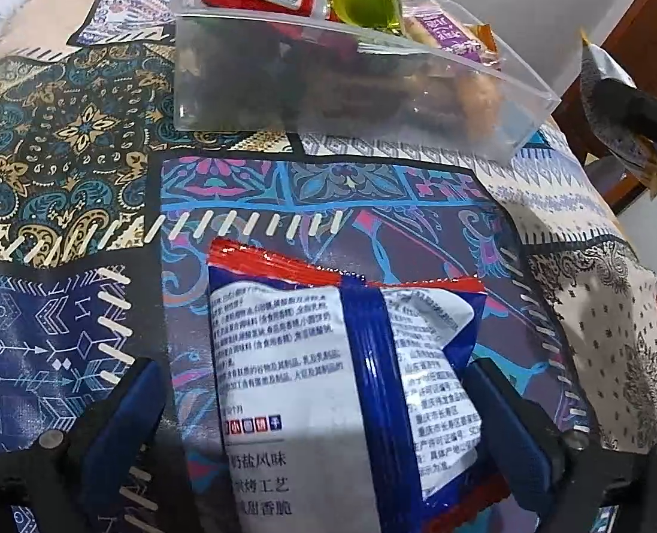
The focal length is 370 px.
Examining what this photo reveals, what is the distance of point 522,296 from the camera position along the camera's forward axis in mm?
183

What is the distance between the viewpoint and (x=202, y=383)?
0.369 ft

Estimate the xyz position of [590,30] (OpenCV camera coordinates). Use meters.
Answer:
(1.498, -1.314, 1.349)

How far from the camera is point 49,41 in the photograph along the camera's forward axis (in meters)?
0.187

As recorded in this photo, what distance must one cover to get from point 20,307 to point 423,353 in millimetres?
146

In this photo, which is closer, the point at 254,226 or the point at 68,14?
the point at 254,226

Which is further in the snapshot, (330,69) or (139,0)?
(139,0)

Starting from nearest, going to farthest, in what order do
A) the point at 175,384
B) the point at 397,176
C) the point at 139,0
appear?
the point at 175,384
the point at 397,176
the point at 139,0

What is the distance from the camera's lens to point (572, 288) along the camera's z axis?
21.0 cm

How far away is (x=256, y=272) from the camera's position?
110mm

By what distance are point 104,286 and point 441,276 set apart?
14.5 centimetres

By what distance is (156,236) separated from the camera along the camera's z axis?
5.32 inches

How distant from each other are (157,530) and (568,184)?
38.4cm

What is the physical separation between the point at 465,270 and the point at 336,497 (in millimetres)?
132

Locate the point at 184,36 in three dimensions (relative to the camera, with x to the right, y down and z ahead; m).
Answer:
(-0.060, -0.096, 0.123)

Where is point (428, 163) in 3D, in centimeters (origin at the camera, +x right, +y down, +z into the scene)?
(6.4, -6.6, 22.3)

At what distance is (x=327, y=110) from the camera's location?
188mm

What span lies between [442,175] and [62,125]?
0.232 metres

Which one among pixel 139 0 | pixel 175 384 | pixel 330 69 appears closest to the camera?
pixel 175 384

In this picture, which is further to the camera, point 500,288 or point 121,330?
point 500,288

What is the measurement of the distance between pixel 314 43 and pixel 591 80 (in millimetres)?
127

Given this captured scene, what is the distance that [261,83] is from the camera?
16.0 centimetres

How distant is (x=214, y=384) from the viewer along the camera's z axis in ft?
0.373
